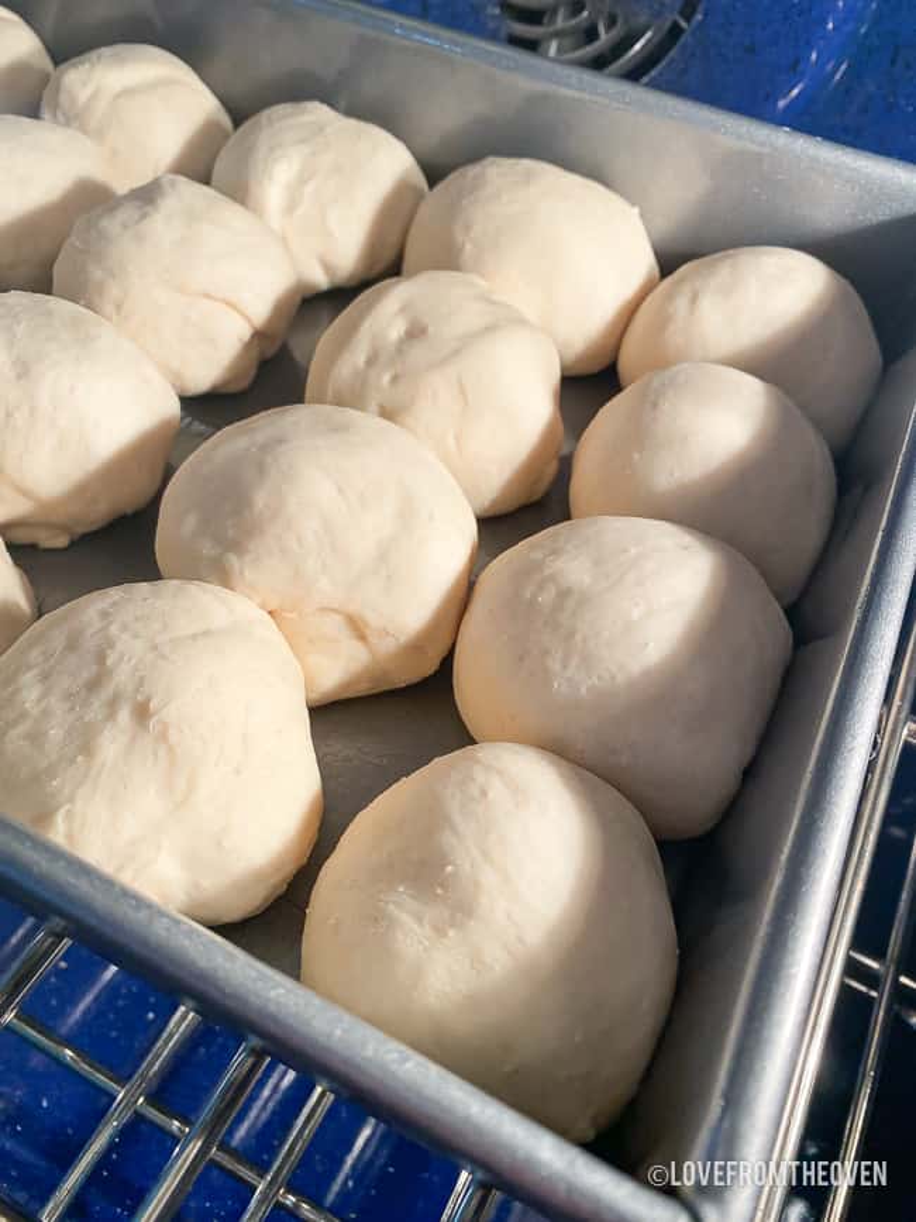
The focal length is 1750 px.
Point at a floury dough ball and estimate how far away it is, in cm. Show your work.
Position in the image: (502, 929)
Endpoints: (372, 802), (643, 1070)
Size in pixels = √((643 - 372)² + (1070 - 802)²) = 381 px
Real size ≈ 6.0 cm
Depth = focal length × real size / size in pixels = 1750 × 6.0 / 381 = 27.6 cm
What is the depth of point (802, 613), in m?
0.348
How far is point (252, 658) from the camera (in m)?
0.303
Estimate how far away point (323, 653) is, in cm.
33.2
